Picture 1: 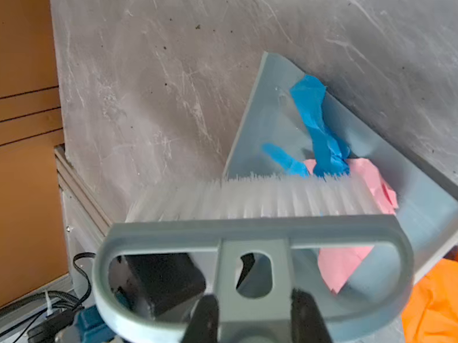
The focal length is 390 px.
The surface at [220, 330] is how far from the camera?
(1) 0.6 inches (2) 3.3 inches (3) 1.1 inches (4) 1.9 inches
2
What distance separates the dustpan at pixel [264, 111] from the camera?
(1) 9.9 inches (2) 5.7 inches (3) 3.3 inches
1
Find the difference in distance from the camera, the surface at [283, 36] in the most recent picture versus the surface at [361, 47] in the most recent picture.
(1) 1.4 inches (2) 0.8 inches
1
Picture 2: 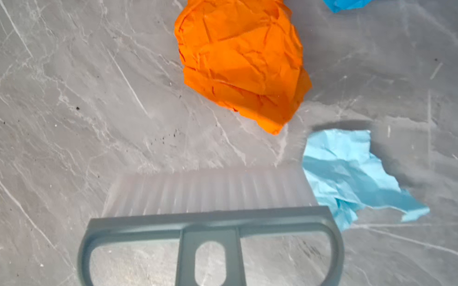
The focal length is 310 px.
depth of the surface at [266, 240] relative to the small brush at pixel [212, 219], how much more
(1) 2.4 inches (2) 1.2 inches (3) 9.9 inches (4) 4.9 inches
4
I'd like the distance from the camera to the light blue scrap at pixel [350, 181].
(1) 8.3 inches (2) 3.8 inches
1
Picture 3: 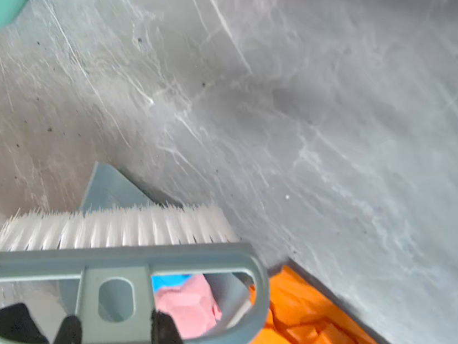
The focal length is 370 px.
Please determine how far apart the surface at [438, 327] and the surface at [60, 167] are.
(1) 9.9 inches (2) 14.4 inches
1
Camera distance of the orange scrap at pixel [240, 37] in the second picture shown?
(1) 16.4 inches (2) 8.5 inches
2
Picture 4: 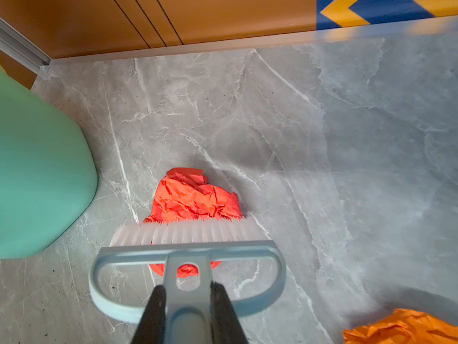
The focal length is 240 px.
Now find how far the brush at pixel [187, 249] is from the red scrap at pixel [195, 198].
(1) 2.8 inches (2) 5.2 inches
2
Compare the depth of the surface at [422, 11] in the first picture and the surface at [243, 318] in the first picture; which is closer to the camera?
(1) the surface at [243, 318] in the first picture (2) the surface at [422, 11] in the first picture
1
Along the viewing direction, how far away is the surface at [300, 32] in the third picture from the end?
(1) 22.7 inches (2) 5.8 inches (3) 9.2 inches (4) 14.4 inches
3
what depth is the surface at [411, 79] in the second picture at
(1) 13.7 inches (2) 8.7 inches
2
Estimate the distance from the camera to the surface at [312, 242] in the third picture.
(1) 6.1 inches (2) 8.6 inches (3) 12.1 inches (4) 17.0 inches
2
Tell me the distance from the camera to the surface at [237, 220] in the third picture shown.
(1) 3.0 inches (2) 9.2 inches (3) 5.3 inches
2
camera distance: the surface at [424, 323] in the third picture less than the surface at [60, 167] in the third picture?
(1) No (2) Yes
2
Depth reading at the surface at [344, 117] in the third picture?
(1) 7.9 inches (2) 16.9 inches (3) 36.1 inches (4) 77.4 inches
1
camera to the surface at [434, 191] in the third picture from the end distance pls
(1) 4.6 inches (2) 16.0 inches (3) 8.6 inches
3
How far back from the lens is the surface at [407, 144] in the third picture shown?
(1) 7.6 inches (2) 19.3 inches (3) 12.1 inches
1
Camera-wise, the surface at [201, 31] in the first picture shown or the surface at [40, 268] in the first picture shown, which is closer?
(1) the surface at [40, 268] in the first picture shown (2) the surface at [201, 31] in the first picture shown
2
